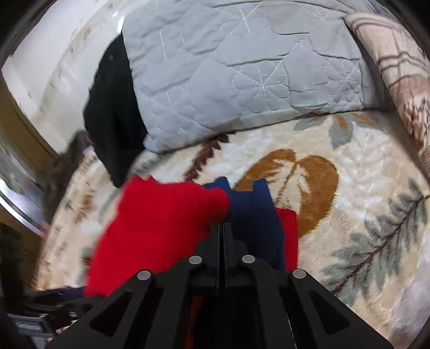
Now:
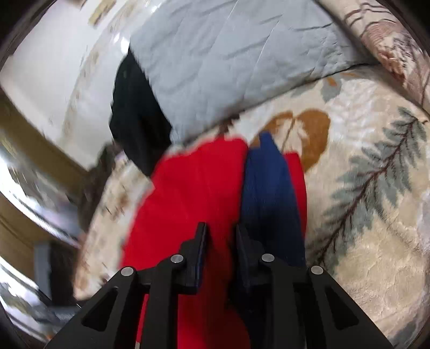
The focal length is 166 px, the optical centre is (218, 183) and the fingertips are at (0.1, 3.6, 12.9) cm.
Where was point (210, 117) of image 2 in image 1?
[195, 134]
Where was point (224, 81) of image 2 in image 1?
[221, 95]
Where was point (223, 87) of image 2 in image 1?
[217, 102]
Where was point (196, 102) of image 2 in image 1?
[182, 113]
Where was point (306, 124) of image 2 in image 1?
[310, 176]
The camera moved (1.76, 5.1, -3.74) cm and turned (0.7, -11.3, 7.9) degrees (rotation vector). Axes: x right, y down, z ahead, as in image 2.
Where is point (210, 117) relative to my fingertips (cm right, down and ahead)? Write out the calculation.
Match in image 1: (195, 134)
Lens distortion: too large to triangulate
Depth ≈ 29.4 cm
Right of the camera ≈ -1.4 cm
Down from the camera ≈ -12.4 cm
From the fingertips = (right, down, depth) - fingertips = (-1.4, -12.4, 29.4) - (0.1, 3.6, 12.9) = (-1.5, -16.0, 16.5) cm
If I closed now, would that point be between the fingertips? no
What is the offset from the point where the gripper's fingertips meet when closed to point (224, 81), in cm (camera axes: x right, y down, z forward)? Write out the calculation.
Match in image 1: (221, 95)
Lens distortion: too large to triangulate
Depth ≈ 24.5 cm
Right of the camera ≈ 1.1 cm
Down from the camera ≈ -17.5 cm
From the fingertips = (right, down, depth) - fingertips = (1.1, -17.5, 24.5) - (0.1, 3.6, 12.9) = (1.0, -21.1, 11.6) cm
If I closed now, would that point be between the fingertips? no
